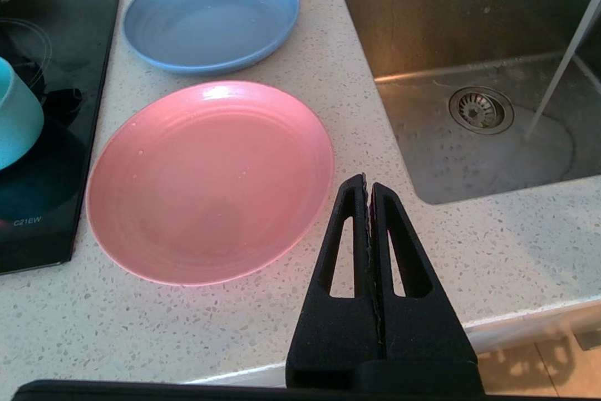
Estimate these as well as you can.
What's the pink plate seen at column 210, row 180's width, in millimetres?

197 millimetres

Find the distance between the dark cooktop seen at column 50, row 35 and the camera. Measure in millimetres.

425 millimetres

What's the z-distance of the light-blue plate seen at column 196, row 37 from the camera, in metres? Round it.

0.42 metres

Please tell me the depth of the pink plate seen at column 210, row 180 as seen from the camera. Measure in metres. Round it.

0.32 metres

